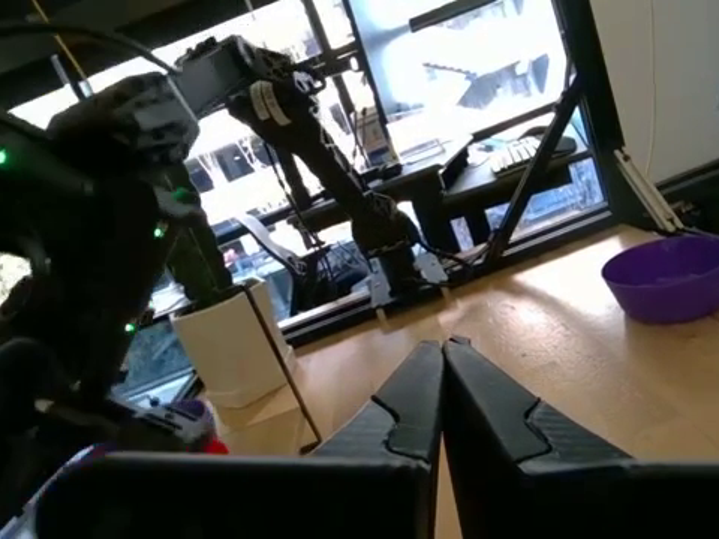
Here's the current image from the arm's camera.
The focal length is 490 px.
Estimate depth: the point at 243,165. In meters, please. About 3.15m.
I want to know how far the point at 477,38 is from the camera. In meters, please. About 2.92m.
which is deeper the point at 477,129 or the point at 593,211 The point at 477,129.
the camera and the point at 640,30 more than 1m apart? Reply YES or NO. YES.
